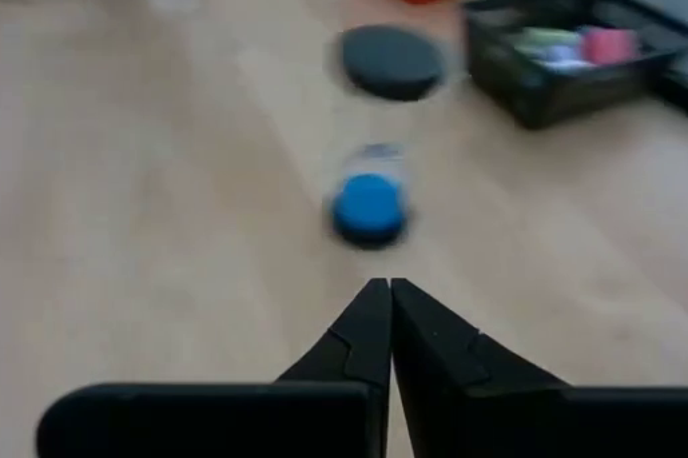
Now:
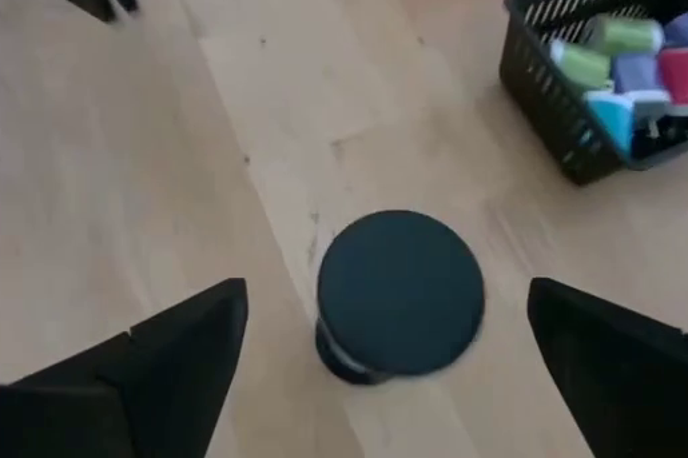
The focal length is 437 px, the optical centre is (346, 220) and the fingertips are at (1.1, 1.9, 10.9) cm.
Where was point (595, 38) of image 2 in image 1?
[526, 36]
